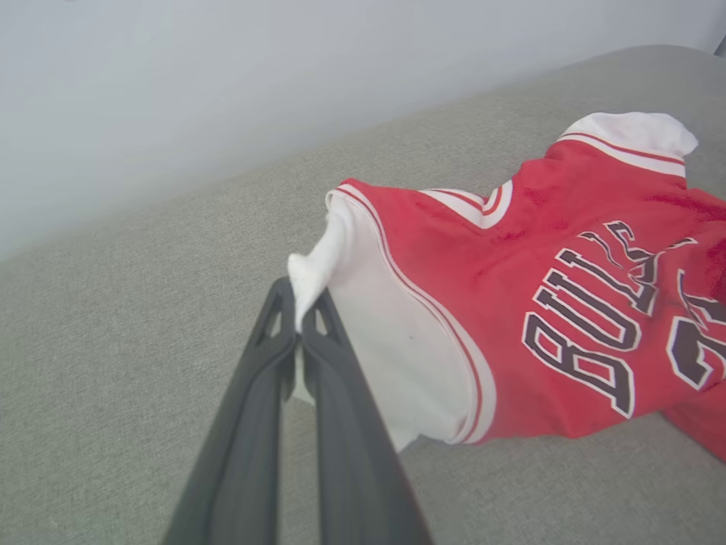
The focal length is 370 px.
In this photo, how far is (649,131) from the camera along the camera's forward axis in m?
0.338

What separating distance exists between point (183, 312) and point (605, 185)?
14.17 inches

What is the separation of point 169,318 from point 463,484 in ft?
0.754

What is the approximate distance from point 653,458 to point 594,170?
220 millimetres

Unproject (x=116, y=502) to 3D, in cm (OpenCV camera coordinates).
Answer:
(-14.4, 13.7, 20.1)

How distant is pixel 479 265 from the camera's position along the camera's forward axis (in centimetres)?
26.0

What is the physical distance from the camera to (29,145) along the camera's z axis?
394 millimetres

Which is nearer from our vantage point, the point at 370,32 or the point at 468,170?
the point at 468,170

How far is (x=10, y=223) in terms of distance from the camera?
1.462 ft

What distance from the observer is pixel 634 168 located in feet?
1.086

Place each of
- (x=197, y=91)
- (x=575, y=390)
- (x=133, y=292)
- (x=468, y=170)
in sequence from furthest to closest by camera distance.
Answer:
1. (x=197, y=91)
2. (x=468, y=170)
3. (x=133, y=292)
4. (x=575, y=390)

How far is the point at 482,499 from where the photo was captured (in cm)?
21.2

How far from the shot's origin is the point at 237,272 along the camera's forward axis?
29.8 centimetres

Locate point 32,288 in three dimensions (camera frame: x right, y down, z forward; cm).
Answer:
(-30.5, 1.6, 30.2)

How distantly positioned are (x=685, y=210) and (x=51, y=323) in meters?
0.521

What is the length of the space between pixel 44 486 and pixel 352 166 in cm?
36.0

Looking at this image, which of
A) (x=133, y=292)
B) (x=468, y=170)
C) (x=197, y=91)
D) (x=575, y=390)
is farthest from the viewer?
(x=197, y=91)

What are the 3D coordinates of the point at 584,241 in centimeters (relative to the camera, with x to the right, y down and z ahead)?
(15.5, -2.2, 27.6)

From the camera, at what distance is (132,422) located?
22.7 cm

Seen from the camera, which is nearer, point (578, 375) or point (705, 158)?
point (578, 375)

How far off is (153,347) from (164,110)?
1.116 feet

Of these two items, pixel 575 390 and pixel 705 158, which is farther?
pixel 705 158

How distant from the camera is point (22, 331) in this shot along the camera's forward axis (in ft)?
0.892
